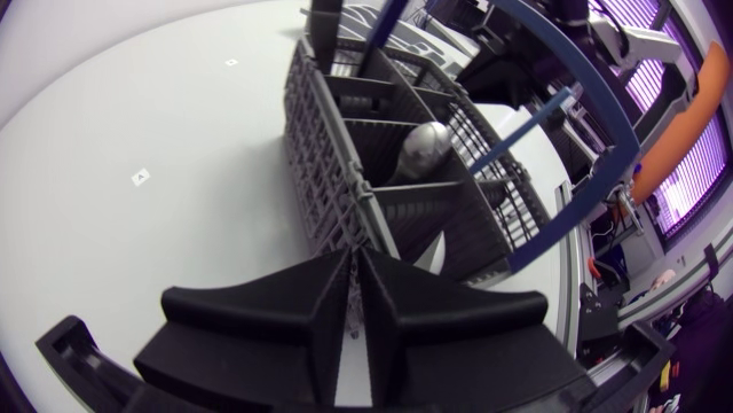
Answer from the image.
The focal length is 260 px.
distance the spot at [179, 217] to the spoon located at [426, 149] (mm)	206
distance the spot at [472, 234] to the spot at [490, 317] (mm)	150
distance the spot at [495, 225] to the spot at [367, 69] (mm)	189
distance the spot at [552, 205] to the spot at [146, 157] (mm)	653
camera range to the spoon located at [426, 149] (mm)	175
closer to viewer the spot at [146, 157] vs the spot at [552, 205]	spot at [146, 157]
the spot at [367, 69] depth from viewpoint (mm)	245
